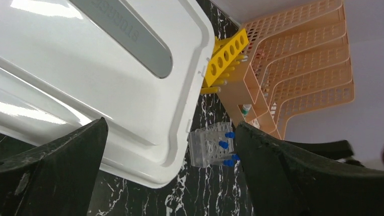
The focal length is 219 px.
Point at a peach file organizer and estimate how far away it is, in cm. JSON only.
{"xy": [306, 64], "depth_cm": 66.1}
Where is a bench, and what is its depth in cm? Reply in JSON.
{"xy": [216, 196], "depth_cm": 54.3}
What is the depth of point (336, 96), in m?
0.697
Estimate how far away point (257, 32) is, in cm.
65.1
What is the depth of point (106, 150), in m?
0.153
